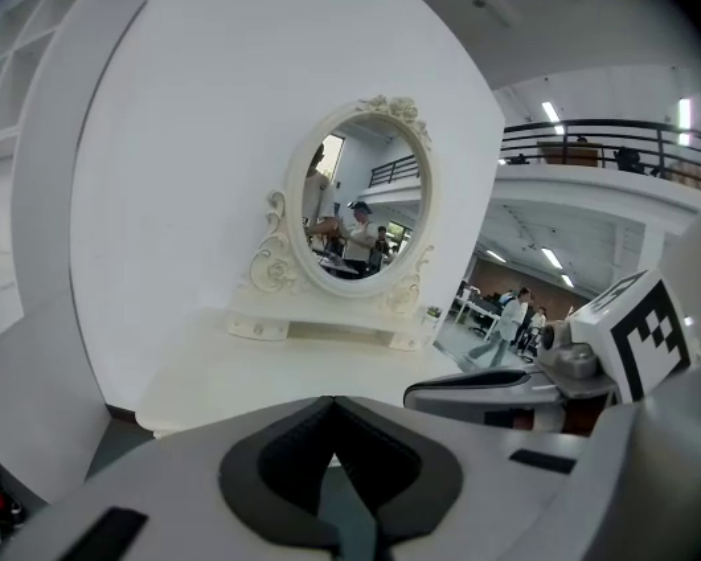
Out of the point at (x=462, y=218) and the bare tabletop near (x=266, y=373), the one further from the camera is the point at (x=462, y=218).
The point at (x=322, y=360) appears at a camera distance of 53.0cm.
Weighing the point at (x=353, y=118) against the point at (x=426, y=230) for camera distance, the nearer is the point at (x=353, y=118).
